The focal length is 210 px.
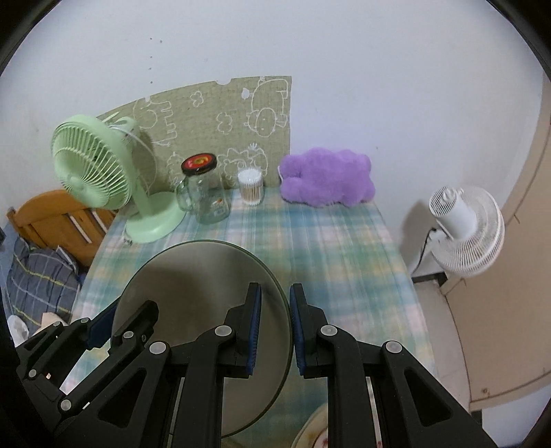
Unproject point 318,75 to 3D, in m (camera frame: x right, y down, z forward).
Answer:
(0.092, -0.330, 0.339)

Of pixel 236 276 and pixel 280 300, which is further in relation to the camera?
pixel 236 276

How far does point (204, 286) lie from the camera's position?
0.481ft

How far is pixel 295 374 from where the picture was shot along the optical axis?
0.820 feet

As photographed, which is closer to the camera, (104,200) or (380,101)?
(104,200)

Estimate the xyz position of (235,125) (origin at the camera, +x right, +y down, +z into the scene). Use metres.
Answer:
(-0.084, -0.245, 0.420)

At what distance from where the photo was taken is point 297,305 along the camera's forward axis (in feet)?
0.327

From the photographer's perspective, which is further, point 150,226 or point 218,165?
point 218,165

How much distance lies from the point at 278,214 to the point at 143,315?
1.215 ft

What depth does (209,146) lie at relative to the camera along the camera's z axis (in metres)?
0.455

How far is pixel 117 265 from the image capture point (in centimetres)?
37.6

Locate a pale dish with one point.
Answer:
[317, 430]

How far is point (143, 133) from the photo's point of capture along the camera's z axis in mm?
400

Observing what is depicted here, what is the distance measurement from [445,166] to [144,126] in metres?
0.861

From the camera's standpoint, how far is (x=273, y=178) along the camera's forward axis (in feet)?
1.736

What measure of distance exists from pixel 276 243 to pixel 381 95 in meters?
0.412

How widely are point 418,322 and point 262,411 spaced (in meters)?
0.330

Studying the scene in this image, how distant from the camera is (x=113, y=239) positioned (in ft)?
1.406
